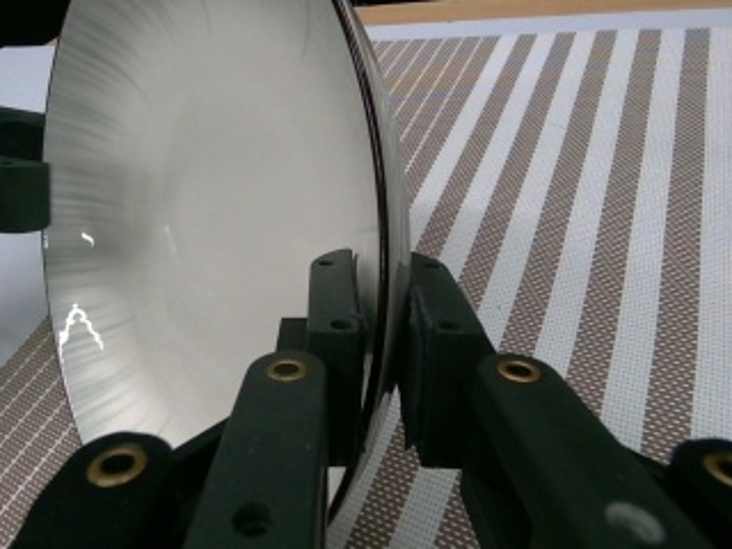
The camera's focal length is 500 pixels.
- Estimate the camera's range to the point at x=422, y=161.
a. 25.7 centimeters
b. 15.3 centimeters
- a
- Compute the depth of the point at x=721, y=40 in camera coordinates.
a. 27.7 centimeters
b. 53.0 centimeters
- a
- which is deeper the point at x=634, y=174 or the point at x=362, y=177
a. the point at x=634, y=174
b. the point at x=362, y=177
- a
- What's the camera's distance to the point at x=390, y=234?
a. 7.9 centimeters
b. 40.8 centimeters
c. 13.7 centimeters
d. 23.6 centimeters
- a
- I need the actual distance from the point at x=422, y=161 to the point at x=630, y=376, not the on-screen one.
a. 30.0 centimeters
b. 14.2 centimeters
c. 3.2 centimeters
d. 6.7 centimeters
- b
- Distance, the point at x=341, y=191 to the point at x=362, y=177?
- 1.0 centimeters.
- I want the one farther from the camera, the point at x=630, y=376 or the point at x=341, y=191.
a. the point at x=341, y=191
b. the point at x=630, y=376
- b
- For the log: distance between the point at x=390, y=234 and the point at x=721, y=40?
a. 29.5 centimeters
b. 13.7 centimeters
c. 6.4 centimeters
d. 2.9 centimeters
- a
